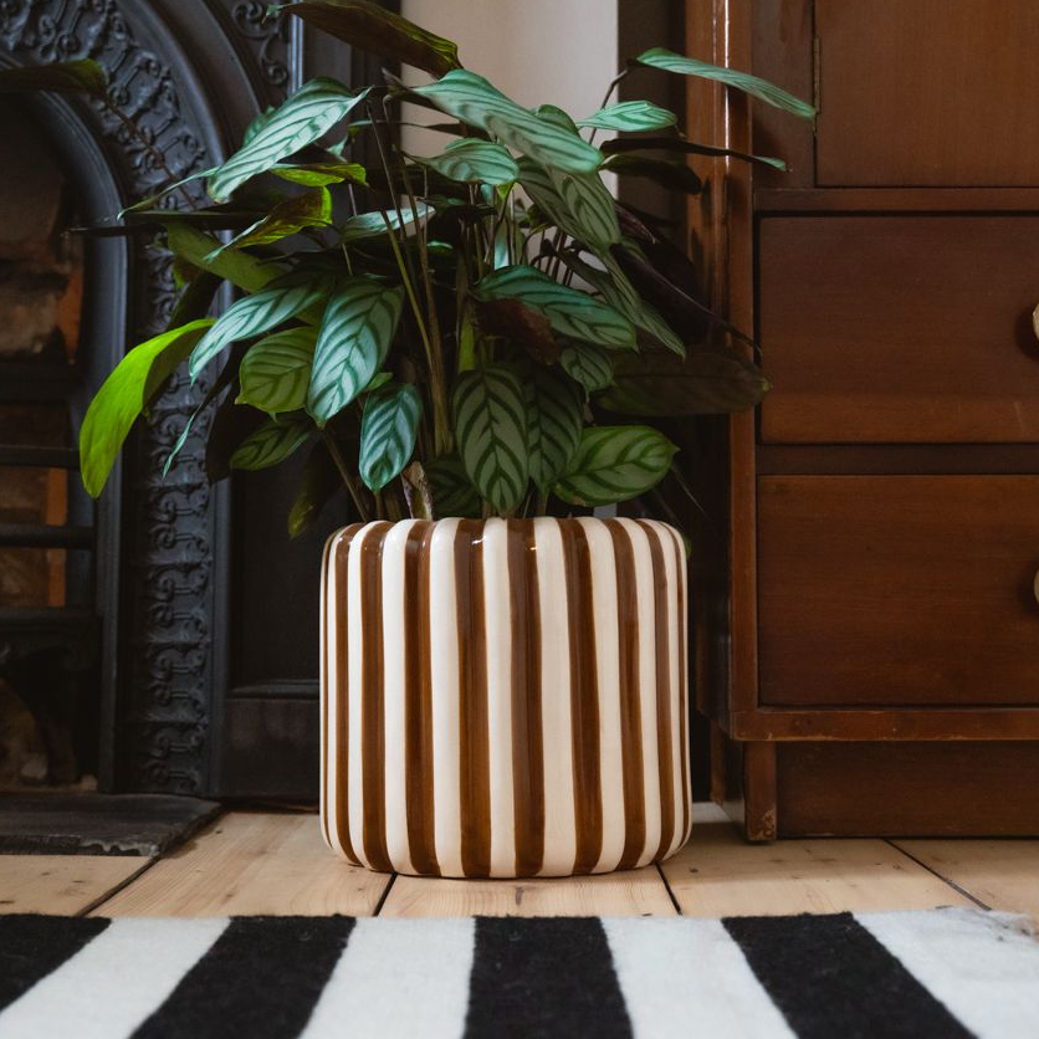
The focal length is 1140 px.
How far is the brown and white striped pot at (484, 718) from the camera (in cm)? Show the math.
Opposite edges: (319, 697), (688, 697)
Real span ≈ 26.2 cm
Span in pixels = 688 - 319 = 369 px
Distance from the camera = focal length * real span / span in pixels = 1140 * 26.2 / 369 = 80.9 cm
